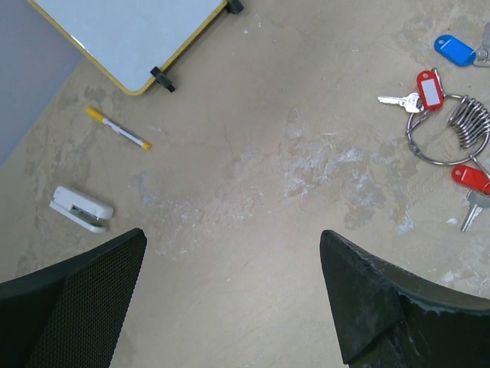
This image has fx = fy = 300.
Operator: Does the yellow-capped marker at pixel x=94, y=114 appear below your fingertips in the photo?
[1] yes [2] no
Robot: [2]
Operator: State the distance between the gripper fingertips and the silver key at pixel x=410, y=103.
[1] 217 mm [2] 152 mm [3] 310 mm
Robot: [3]
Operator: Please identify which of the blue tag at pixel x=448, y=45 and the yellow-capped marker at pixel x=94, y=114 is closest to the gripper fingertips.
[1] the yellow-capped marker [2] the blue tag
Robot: [2]
